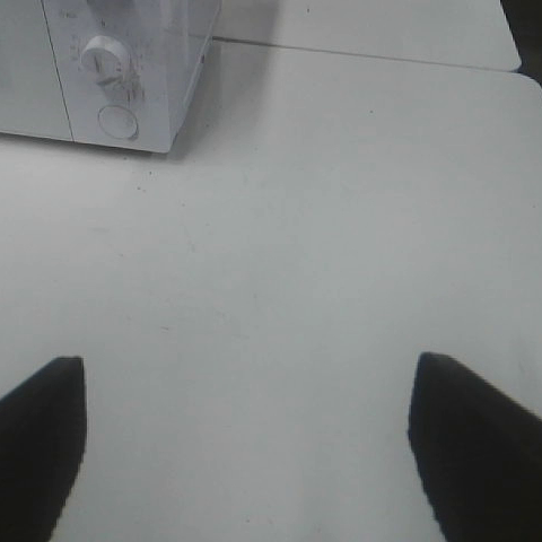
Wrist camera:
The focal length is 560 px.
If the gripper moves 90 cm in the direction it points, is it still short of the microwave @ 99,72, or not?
no

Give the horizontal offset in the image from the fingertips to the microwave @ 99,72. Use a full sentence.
To be in line with the microwave @ 99,72, the fingertips should slide 112 mm left.

